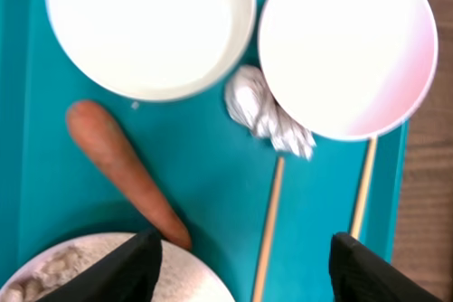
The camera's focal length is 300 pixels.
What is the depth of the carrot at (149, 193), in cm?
21.2
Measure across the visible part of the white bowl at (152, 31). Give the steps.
Actual span: about 11.2 cm
Opposite edges: (57, 38), (250, 38)
Span in pixels = 250 - 57 = 193 px
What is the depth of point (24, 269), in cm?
20.1
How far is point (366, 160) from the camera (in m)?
0.24
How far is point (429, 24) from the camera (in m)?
0.19
